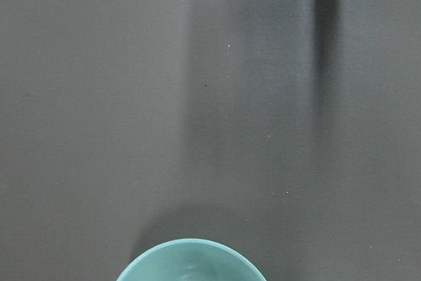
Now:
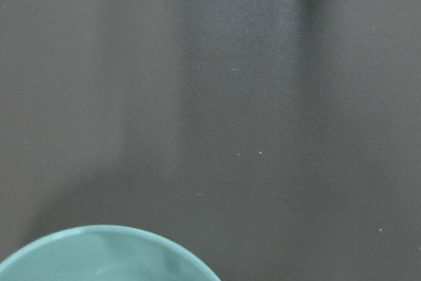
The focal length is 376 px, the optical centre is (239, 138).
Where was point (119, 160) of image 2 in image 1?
[194, 197]
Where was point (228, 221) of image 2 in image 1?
[266, 238]
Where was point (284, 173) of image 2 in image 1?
[303, 206]
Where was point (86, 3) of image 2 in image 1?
[172, 93]
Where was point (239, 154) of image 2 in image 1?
[272, 193]
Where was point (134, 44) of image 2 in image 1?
[203, 120]
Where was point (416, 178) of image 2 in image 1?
[396, 210]
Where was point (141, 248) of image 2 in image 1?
[211, 254]
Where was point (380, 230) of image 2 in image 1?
[370, 246]
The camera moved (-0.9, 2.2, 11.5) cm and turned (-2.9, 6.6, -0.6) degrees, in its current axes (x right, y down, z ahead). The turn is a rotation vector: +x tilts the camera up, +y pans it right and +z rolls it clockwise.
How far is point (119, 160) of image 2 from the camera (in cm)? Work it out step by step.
Match in image 1: (194, 197)
Lens distortion: small
Corrected for the turn = (194, 197) rotated by (2.9, -6.6, 0.6) degrees = (149, 178)
Shift in x = 149 - 119 = 30 px
Pixels from centre = 149 - 239 = -90 px
Depth = (focal length · move right - pixels from centre · move ahead) / shift = (376 · (-0.9) - (-90) · 11.5) / 30 = (-338.4 - (-1035)) / 30 = 696.6 / 30 = 23.2 cm
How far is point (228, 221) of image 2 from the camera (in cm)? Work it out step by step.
Match in image 1: (266, 238)
Lens distortion: small
Corrected for the turn = (266, 238) rotated by (2.9, -6.6, 0.6) degrees = (222, 218)
Shift in x = 222 - 228 = -6 px, too small to triangulate
Depth by eye ≈ 22.1 cm
